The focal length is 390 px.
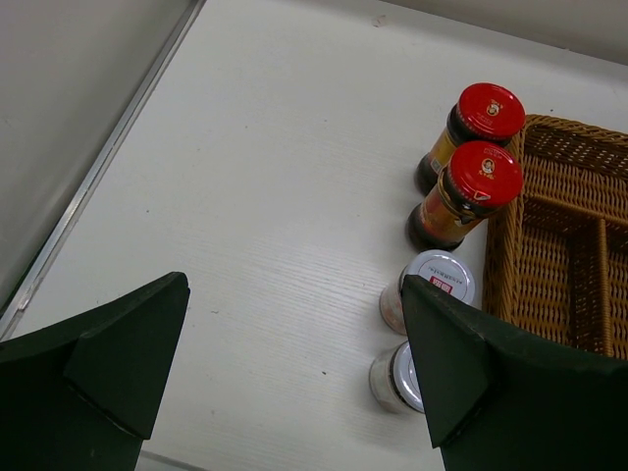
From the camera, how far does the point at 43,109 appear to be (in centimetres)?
42.4

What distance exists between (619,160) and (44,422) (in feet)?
2.051

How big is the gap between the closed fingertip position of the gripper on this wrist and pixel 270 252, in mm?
283

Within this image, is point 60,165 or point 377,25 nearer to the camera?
point 60,165

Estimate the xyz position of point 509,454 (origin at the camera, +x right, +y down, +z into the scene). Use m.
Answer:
(0.038, 0.041, 0.072)

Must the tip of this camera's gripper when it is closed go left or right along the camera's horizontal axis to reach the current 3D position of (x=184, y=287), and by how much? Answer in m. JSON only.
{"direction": "left", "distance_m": 0.043}

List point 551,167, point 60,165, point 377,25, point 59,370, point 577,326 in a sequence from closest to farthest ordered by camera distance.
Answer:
point 59,370, point 577,326, point 60,165, point 551,167, point 377,25

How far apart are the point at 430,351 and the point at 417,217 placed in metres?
0.324

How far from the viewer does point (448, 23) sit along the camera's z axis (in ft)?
2.010

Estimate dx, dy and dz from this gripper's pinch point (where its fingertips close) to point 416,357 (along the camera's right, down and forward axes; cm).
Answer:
(4.2, 2.3, -2.0)

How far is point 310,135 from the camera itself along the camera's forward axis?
0.498 meters

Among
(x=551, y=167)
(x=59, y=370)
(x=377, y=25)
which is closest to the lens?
(x=59, y=370)

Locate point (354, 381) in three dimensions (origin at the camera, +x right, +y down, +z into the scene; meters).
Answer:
(0.048, 0.142, 0.384)

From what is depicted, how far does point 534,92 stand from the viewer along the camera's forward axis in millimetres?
567

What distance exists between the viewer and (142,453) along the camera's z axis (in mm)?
345

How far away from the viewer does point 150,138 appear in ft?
1.568

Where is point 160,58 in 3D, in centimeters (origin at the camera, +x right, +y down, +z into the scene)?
(-20.6, -25.5, 54.0)

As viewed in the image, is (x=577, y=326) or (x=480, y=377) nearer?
(x=480, y=377)

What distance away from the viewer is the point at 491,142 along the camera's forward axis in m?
0.347

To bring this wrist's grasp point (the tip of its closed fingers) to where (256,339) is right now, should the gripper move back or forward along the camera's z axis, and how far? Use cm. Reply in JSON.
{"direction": "forward", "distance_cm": 24.3}

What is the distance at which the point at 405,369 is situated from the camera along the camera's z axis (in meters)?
0.304

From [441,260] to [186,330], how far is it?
0.842 feet

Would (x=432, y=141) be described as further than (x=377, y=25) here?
No

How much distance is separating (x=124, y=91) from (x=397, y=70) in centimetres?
38.5

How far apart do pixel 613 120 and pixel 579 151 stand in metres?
0.137

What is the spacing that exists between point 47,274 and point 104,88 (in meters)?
0.253

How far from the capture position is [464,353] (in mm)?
89
